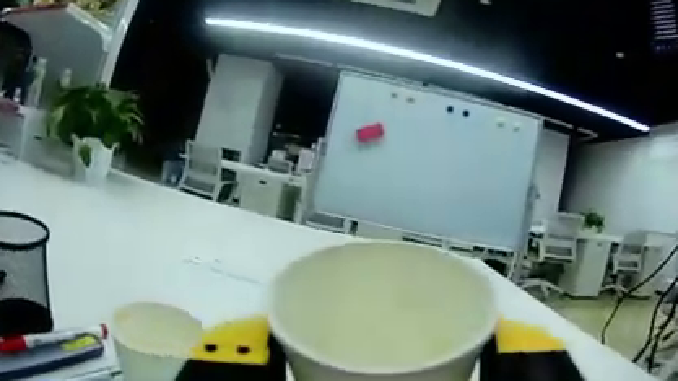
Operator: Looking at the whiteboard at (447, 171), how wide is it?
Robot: 587mm, roughly.
